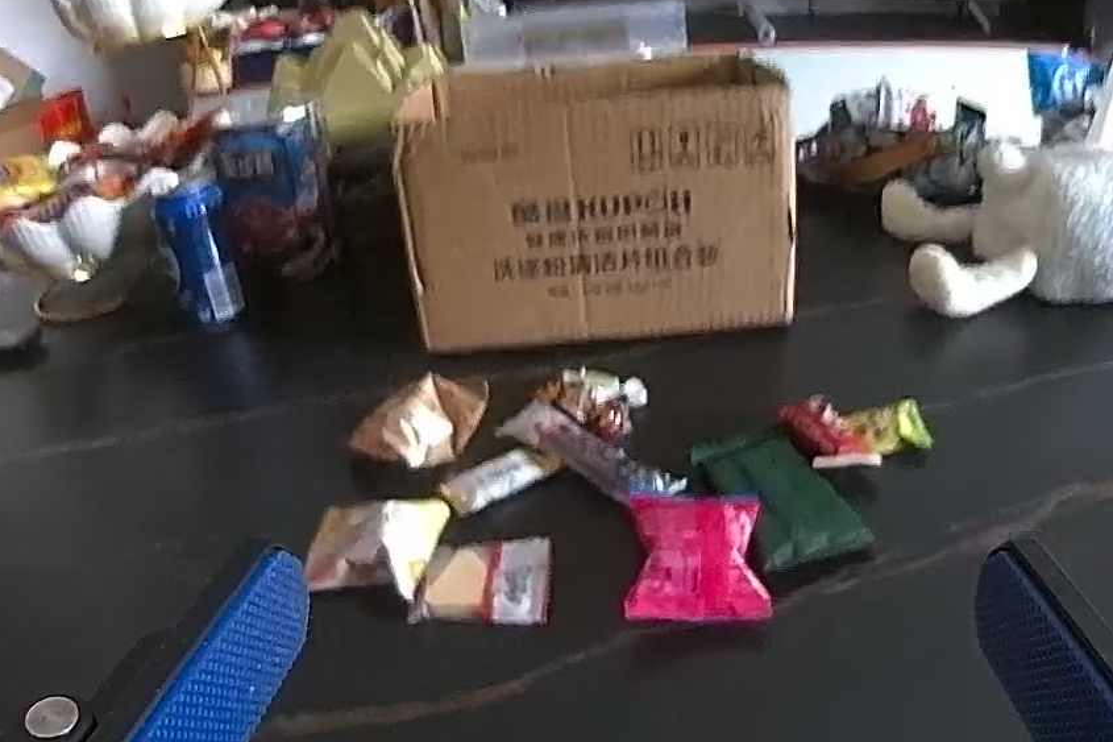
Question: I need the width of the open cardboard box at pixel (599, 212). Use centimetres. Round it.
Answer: My estimate is 23 centimetres.

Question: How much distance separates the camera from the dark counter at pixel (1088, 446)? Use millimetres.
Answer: It's about 380 millimetres away.

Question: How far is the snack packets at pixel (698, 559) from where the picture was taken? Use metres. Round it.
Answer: Approximately 0.31 metres.

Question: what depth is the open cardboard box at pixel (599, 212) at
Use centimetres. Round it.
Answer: The depth is 46 centimetres.

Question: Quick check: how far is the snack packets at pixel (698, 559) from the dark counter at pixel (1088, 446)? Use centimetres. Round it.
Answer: Around 23 centimetres, point to point.

